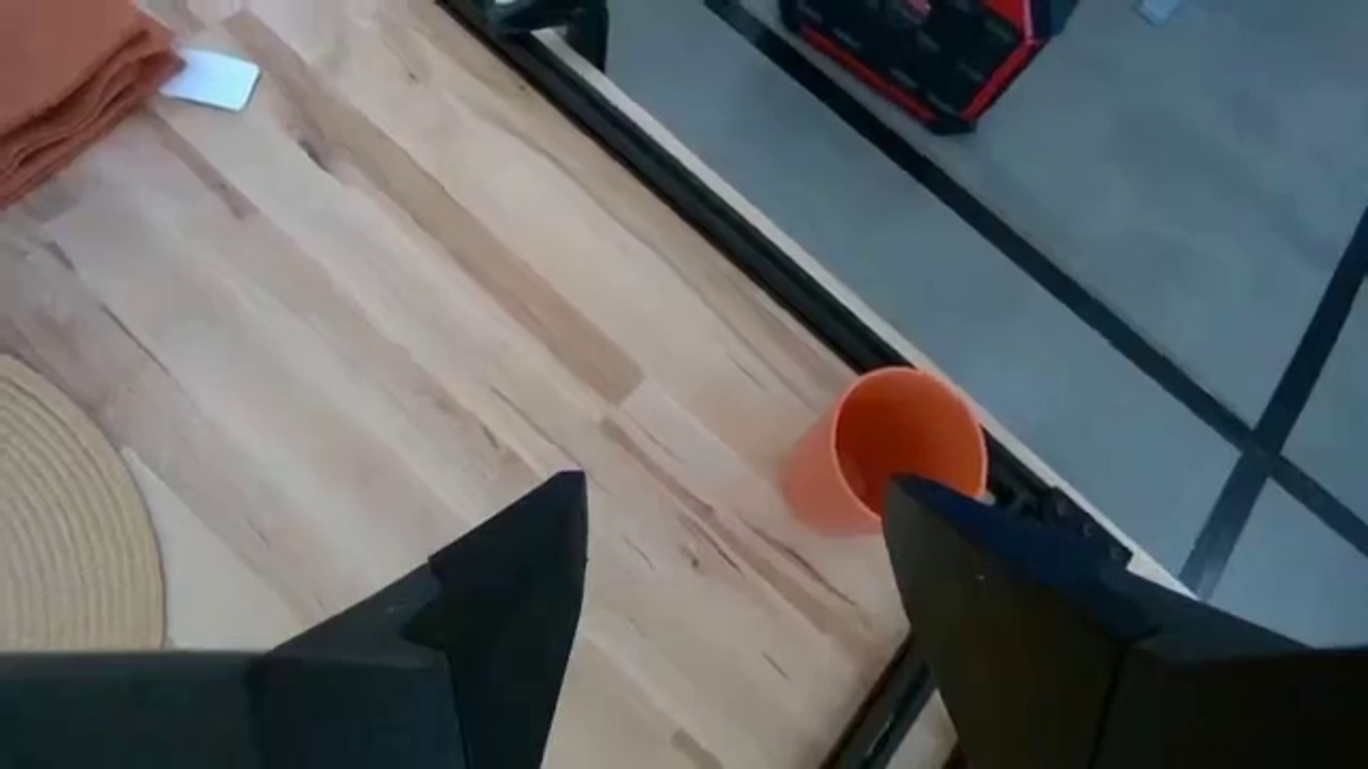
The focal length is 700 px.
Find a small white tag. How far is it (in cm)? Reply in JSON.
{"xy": [214, 80], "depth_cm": 41.9}
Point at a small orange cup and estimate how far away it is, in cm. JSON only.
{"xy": [888, 447], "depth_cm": 38.4}
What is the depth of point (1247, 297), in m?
1.646
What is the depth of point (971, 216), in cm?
157.6
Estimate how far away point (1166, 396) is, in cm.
150.8
